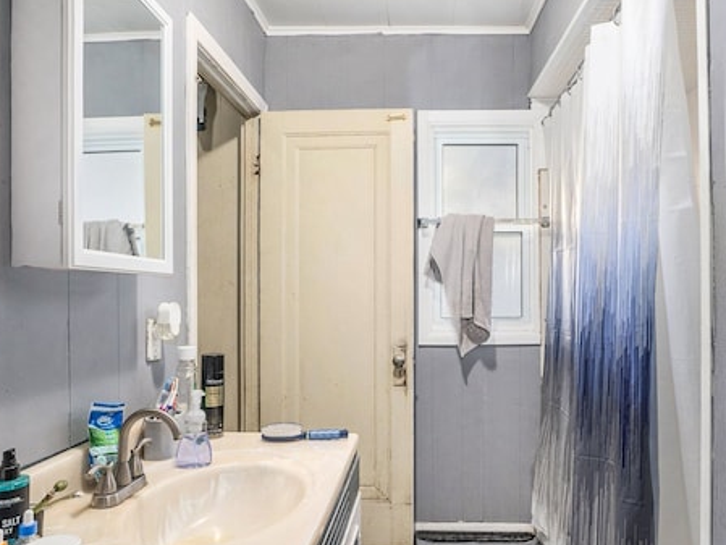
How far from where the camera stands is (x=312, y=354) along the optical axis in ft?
8.49

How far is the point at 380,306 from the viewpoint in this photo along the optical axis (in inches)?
101

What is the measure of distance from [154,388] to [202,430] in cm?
25

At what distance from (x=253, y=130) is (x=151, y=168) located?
1357mm

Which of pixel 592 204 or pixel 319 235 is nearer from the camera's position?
pixel 592 204

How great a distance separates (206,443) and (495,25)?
2295 mm

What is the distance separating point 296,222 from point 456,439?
1281 millimetres

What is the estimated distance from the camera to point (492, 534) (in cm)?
256

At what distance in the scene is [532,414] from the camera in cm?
259

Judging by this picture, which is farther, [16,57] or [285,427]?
[285,427]

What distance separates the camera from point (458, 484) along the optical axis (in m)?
2.62

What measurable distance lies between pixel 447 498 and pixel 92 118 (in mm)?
2248

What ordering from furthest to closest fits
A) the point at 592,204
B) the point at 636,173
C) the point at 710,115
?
the point at 592,204
the point at 636,173
the point at 710,115

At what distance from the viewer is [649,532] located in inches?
48.2

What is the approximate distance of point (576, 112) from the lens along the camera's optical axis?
1980 millimetres

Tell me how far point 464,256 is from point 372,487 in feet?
3.78

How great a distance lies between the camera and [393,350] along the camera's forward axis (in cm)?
253

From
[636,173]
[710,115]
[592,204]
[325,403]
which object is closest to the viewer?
[710,115]

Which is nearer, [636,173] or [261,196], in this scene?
[636,173]

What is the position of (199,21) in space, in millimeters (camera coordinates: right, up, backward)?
(-527, 818, -1900)

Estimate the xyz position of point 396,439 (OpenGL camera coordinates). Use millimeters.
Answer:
(159, -762, -2511)

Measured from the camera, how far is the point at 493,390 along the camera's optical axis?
261 cm

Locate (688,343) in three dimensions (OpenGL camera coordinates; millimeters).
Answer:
(728, -159, -1174)
